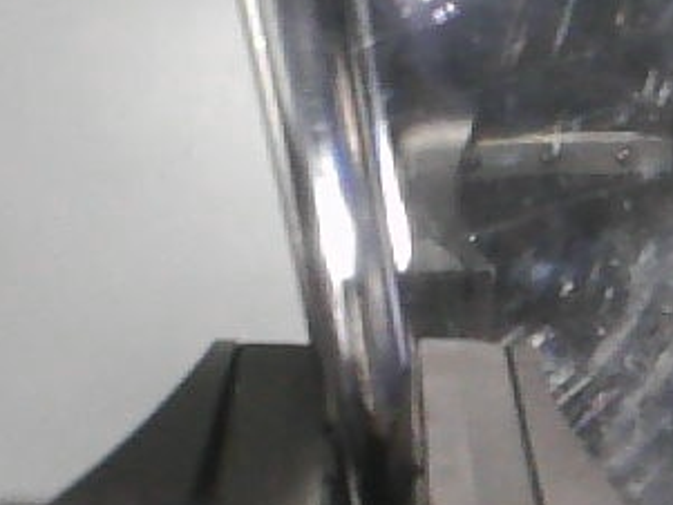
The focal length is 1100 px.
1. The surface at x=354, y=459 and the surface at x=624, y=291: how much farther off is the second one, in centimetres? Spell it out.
nine centimetres
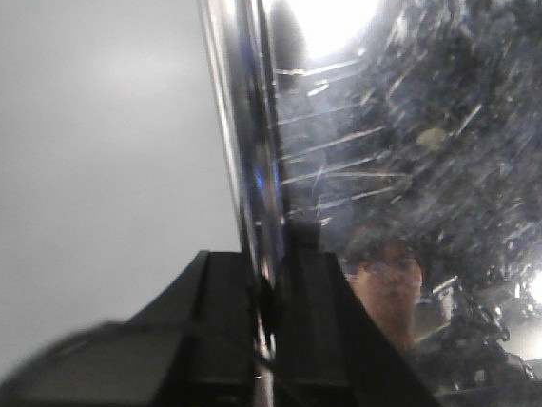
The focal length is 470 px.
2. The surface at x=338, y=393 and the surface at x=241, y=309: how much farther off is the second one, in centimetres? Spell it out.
two centimetres
